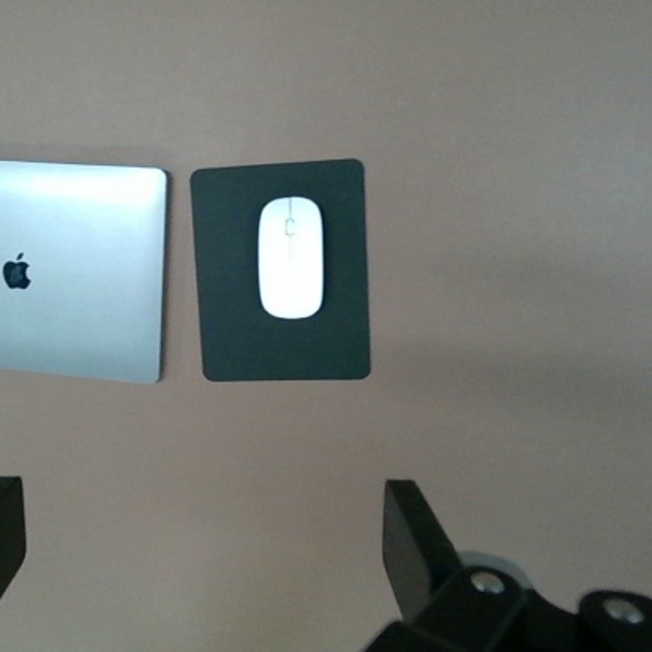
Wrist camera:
How far does the hand have to reach forward to get level with the mouse? Tell me briefly.
40.9 cm from the fingertips.

Compute the lateral displacement of the mouse from the center of the fingertips. Tell me briefly.
Around 5.5 cm to the right.

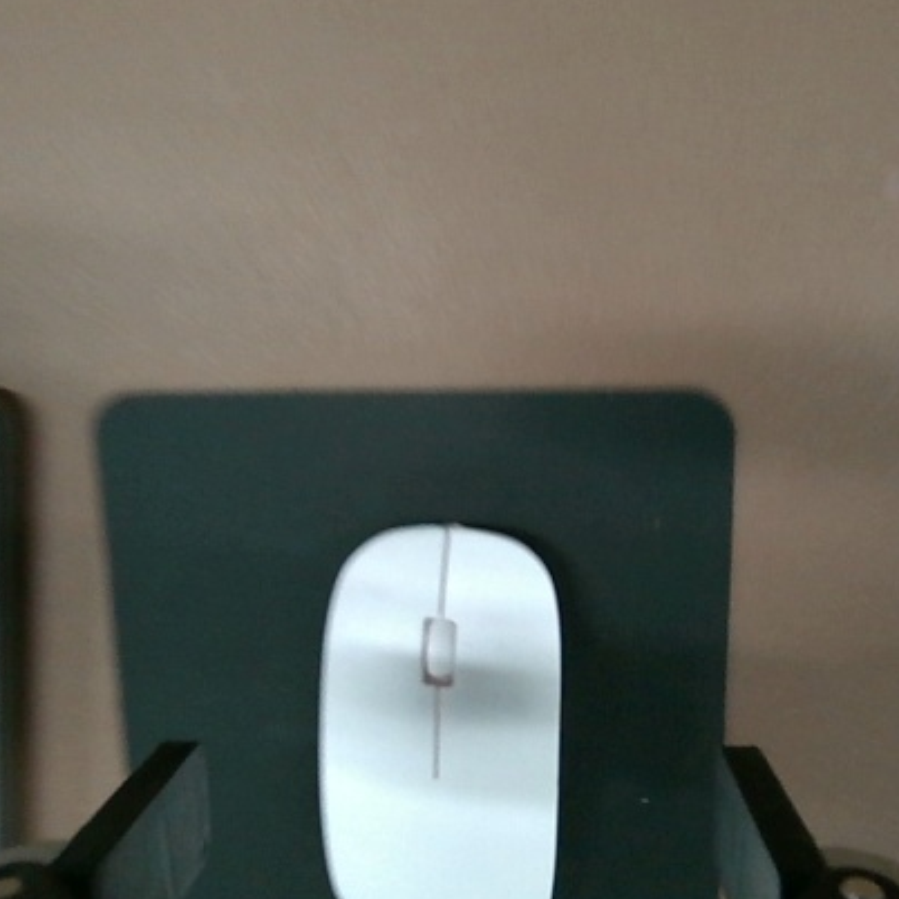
How far does the hand have to reach forward to get level with the mouse? Tell me briefly.
4.7 cm from the fingertips.

Compute the lateral displacement of the mouse from the center of the fingertips. Tell me briefly.
Around 0.7 cm to the left.

